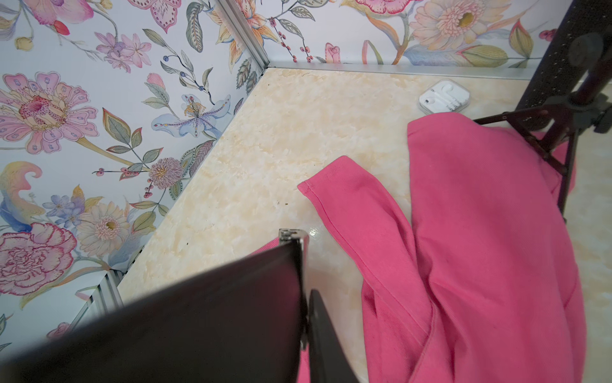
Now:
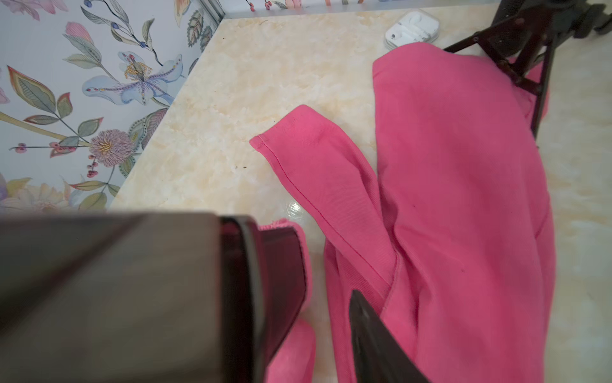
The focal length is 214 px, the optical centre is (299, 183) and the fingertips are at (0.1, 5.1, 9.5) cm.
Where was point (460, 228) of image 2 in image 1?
[492, 287]
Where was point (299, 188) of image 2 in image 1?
[341, 232]
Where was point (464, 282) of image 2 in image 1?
[496, 338]
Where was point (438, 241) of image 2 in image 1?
[471, 297]
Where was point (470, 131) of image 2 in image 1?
[500, 199]
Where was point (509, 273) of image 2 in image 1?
[540, 336]
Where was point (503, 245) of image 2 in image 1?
[533, 309]
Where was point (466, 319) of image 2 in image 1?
[500, 374]
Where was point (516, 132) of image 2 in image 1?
[543, 205]
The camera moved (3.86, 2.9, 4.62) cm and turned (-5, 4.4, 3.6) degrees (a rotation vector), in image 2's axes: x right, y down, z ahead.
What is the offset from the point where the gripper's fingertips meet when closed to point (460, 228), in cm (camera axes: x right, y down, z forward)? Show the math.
In image 1: (492, 287)
Lens distortion: small, but non-square pixels can throw off triangulation
Depth by eye ≈ 20.3 cm
Right of the camera ≈ 15.3 cm
Down from the camera ≈ 4.0 cm
Offset = (right, down, depth) - fingertips = (15.3, 4.0, 20.3) - (0.1, 5.1, 9.5) = (15.2, -1.1, 10.8) cm
Would the fingertips close on that exact spot? no
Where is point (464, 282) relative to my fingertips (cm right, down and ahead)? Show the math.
In image 1: (496, 338)
Lens distortion: small, but non-square pixels can throw off triangulation
Depth by eye ≈ 18.8 cm
Right of the camera ≈ 14.5 cm
Down from the camera ≈ 8.1 cm
Offset = (right, down, depth) - fingertips = (14.5, 8.1, 18.8) - (0.1, 5.1, 9.5) = (14.4, 3.0, 9.3) cm
Would the fingertips close on that exact spot? no
